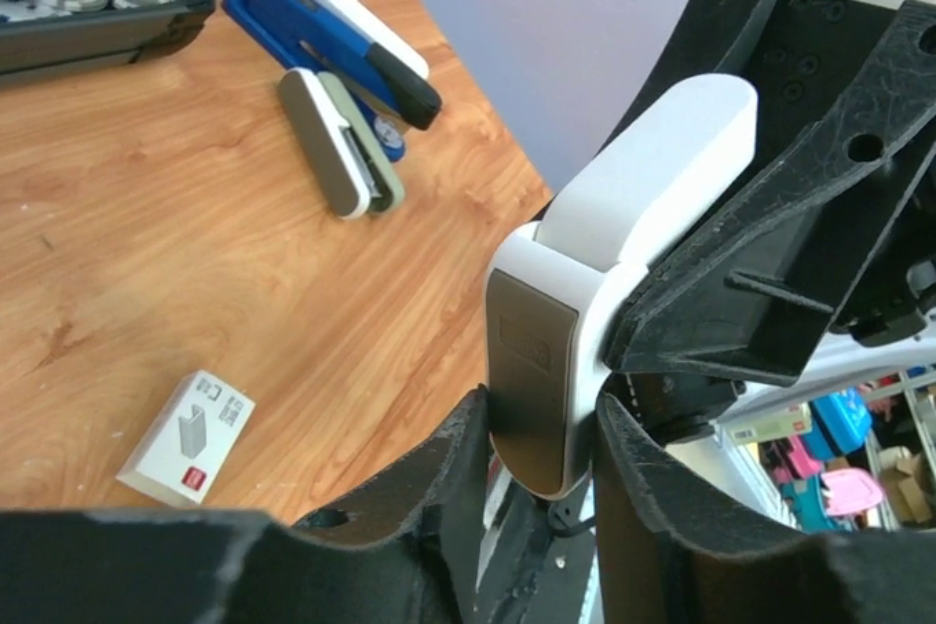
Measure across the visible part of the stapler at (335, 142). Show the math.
Actual size: about 4.8 cm
Edge pixels: (308, 156), (368, 126)
Size in pixels = sqrt((368 - 308)^2 + (156 - 126)^2) = 67 px
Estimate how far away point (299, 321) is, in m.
0.345
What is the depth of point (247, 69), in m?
0.387
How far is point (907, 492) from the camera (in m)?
4.522
